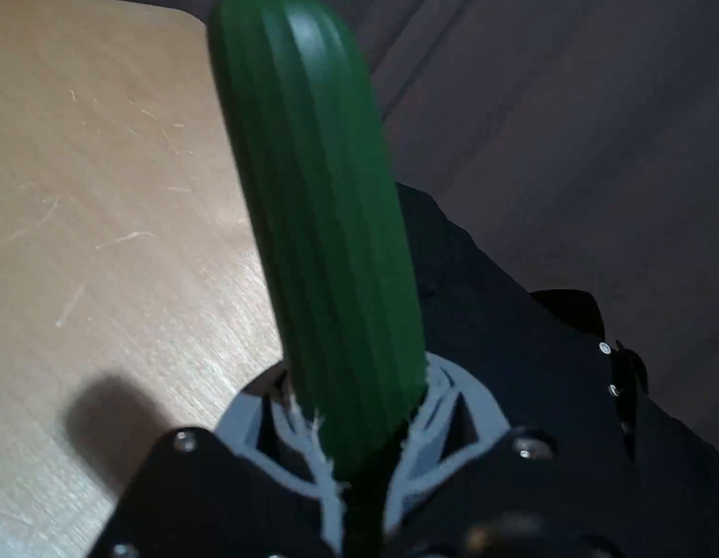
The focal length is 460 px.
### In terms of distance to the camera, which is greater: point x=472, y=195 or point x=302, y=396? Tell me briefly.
Farther: point x=472, y=195

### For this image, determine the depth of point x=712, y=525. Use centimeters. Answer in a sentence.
It's roughly 31.2 cm from the lens.

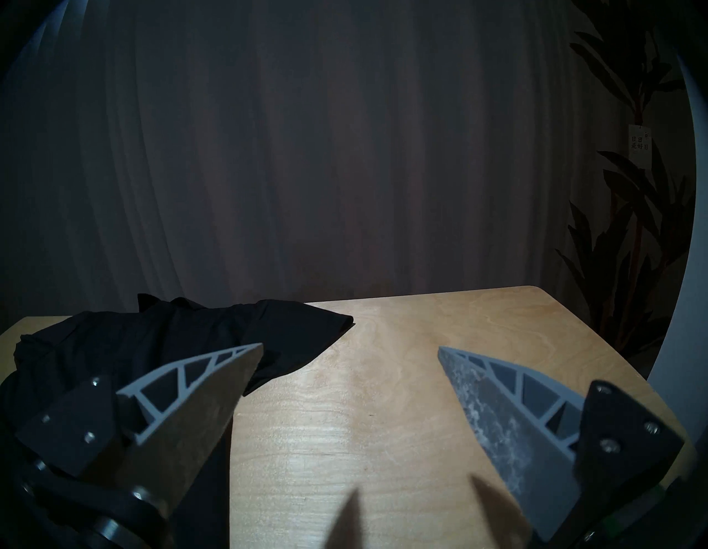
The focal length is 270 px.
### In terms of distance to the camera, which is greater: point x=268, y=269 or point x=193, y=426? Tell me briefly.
Farther: point x=268, y=269

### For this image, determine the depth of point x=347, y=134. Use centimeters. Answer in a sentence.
It's roughly 89.4 cm from the lens.

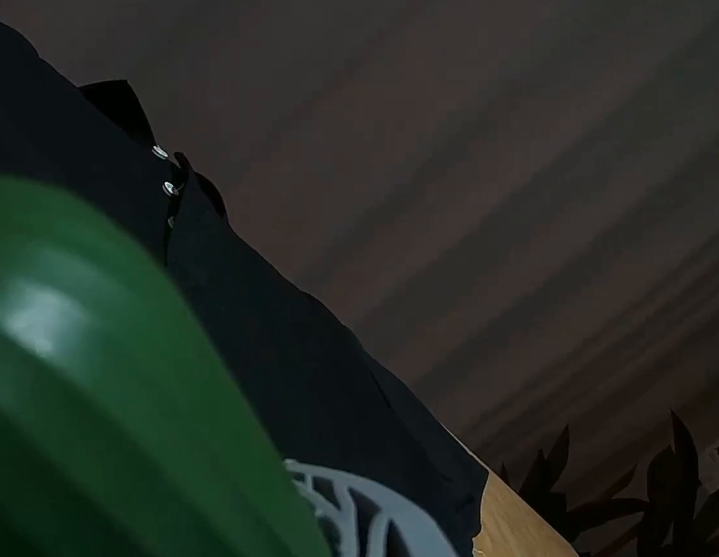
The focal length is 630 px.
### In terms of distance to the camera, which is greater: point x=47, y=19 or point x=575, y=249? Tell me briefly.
Farther: point x=575, y=249

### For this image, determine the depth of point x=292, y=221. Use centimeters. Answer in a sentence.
It's roughly 111.7 cm from the lens.

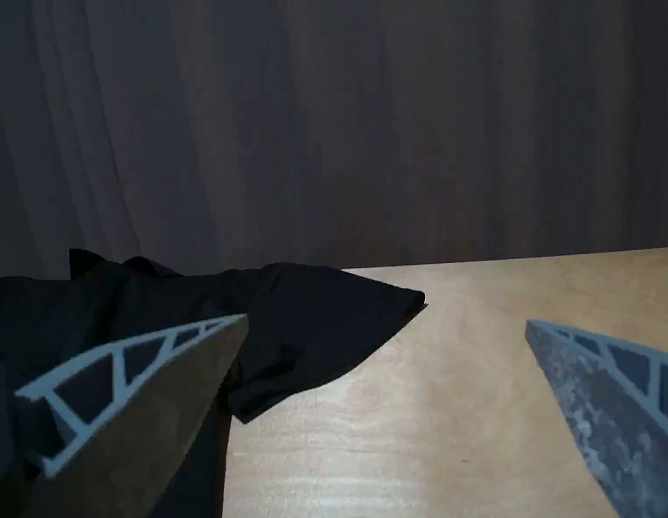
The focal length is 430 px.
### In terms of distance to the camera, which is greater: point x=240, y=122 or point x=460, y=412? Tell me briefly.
Farther: point x=240, y=122

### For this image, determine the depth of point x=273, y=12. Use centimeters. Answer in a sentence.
It's roughly 89.6 cm from the lens.

